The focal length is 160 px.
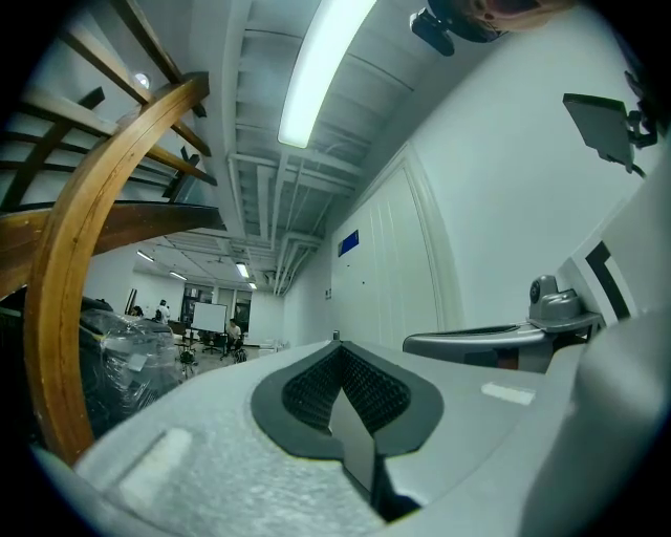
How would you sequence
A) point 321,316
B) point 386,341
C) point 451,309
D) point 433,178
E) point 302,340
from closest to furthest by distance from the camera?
1. point 451,309
2. point 433,178
3. point 386,341
4. point 321,316
5. point 302,340

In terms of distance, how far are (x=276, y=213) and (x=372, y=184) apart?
1009 mm

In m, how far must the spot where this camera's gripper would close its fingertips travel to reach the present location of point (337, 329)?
1.110

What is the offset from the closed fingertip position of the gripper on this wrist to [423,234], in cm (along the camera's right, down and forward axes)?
(35.0, -18.2, 48.8)

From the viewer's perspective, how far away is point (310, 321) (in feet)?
6.721

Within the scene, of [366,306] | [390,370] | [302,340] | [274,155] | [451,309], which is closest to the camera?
[390,370]

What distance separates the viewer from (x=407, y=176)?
2.289 feet

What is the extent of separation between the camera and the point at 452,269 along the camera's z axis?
18.46 inches

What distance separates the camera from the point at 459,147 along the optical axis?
17.19 inches

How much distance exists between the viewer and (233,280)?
380.7 centimetres

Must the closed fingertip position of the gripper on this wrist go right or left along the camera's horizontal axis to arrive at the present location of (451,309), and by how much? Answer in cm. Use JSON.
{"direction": "right", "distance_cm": 37.6}

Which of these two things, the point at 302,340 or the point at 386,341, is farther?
the point at 302,340

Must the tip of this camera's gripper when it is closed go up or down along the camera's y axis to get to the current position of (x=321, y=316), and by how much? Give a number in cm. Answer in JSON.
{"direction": "down", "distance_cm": 51.0}

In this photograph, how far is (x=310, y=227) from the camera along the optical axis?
2.031 m

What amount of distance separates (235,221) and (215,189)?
0.577 meters

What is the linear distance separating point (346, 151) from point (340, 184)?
278 millimetres

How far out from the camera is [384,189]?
86.0 centimetres

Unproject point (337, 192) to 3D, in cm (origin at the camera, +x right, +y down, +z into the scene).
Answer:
(0.9, -64.5, 131.9)

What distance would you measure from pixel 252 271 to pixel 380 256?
330.0 cm

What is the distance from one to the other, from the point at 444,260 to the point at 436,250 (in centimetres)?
5.2

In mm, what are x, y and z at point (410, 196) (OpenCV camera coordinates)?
(351, -327, 674)

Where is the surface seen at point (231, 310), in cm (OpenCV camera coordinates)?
(-298.2, 129.3, 394.6)

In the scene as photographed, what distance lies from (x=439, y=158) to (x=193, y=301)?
5630 mm

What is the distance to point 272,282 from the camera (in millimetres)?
3767

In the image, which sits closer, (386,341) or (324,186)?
(386,341)

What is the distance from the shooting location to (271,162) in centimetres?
101.3

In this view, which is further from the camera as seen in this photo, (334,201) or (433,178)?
(334,201)
